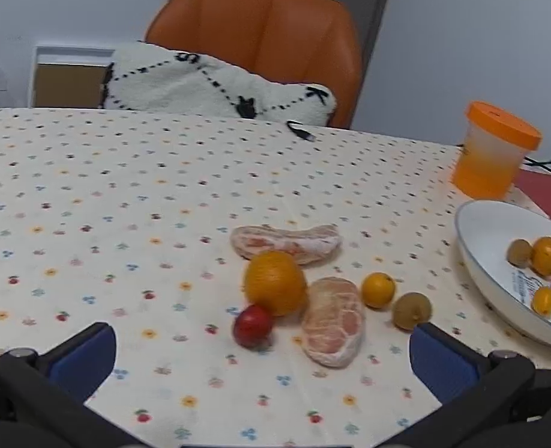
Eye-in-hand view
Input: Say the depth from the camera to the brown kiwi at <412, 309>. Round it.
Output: roughly 28 centimeters
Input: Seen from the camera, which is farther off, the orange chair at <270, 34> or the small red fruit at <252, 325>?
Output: the orange chair
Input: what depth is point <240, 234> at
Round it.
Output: roughly 32 centimeters
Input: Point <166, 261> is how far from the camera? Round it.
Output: roughly 30 centimeters
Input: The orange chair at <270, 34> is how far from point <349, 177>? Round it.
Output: roughly 60 centimeters
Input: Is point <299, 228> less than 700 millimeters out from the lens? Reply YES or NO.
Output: YES
